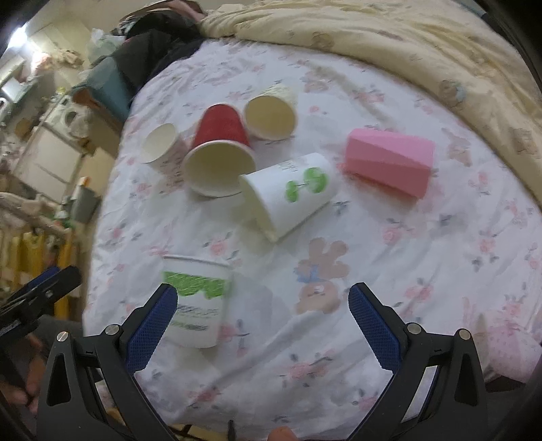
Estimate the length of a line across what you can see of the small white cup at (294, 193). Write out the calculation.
True size: about 5.6 cm
Edge pixels: (278, 164), (307, 217)
Size in the image = sqrt((307 - 278)^2 + (217 - 164)^2) = 60 px
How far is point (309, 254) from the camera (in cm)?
20.4
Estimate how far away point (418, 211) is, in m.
0.181
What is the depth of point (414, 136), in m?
0.154
